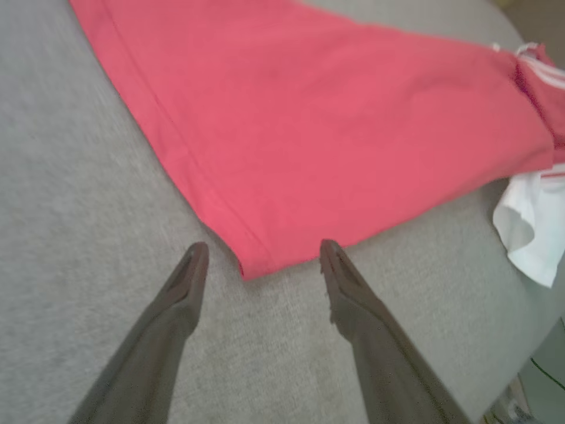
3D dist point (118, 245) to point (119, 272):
1.2 cm
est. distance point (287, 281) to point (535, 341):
32.5 cm
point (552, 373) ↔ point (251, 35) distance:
116.7 cm
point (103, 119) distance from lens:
13.5 cm
